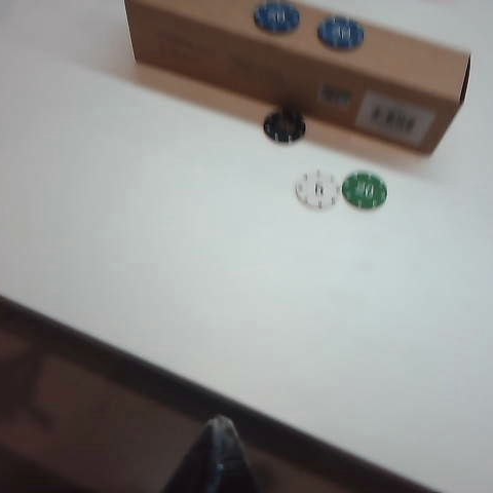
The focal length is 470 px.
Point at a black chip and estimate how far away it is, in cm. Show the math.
Location: (285, 126)
Endpoints: (263, 126), (305, 126)
Size in pixels = 305 − 263 = 42 px
Real size ≈ 3.9 cm
Distance = focal length × real size / size in pixels = 470 × 3.9 / 42 = 43.6 cm
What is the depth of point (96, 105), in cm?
42.4
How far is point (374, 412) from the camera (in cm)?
31.5
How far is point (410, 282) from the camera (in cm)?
36.3
